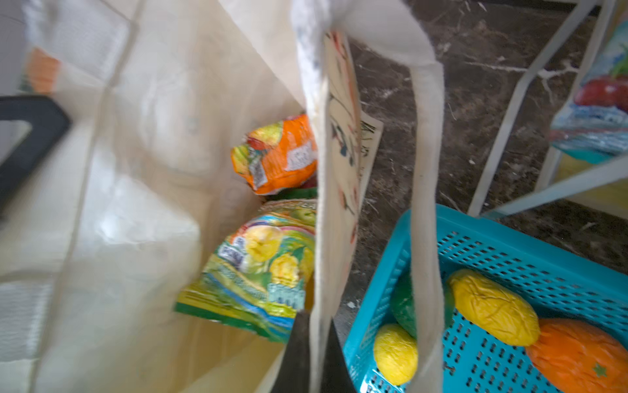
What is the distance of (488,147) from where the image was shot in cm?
30.5

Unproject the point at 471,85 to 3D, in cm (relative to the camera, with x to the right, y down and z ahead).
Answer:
(23.7, -15.4, 32.8)

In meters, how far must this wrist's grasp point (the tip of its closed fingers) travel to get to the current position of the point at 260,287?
0.074

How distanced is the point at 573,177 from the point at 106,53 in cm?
27.3

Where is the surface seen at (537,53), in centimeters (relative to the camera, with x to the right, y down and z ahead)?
(31.9, -18.9, 31.1)

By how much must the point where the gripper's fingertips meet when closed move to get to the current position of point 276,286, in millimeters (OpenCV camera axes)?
(-25, 9, 58)

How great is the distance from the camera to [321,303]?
0.075 m

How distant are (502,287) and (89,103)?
37.5 cm

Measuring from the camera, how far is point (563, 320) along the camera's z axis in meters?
0.219

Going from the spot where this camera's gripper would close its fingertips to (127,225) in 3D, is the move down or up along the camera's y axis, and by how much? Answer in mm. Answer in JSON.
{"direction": "up", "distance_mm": 29}

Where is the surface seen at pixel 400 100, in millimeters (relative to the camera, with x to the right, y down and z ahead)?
(140, -143, 355)

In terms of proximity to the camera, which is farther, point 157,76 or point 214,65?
point 214,65

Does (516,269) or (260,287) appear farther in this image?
(516,269)

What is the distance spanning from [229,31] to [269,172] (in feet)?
0.376

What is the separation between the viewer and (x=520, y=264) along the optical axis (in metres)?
0.201

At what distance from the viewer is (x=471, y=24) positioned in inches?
13.68

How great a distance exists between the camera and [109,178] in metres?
0.149

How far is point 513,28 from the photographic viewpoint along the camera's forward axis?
328 mm

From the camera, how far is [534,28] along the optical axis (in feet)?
1.047

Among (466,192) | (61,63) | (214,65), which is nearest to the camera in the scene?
(61,63)

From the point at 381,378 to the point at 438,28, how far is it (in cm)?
49.9

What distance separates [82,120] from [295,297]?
0.546ft

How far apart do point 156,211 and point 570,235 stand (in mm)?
441

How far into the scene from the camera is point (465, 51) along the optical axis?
34.1cm

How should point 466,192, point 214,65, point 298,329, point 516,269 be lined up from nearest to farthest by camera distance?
point 298,329 < point 214,65 < point 516,269 < point 466,192

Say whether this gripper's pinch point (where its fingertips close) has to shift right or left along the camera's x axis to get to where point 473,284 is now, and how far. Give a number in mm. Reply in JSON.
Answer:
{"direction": "right", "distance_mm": 173}

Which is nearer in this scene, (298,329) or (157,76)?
(298,329)
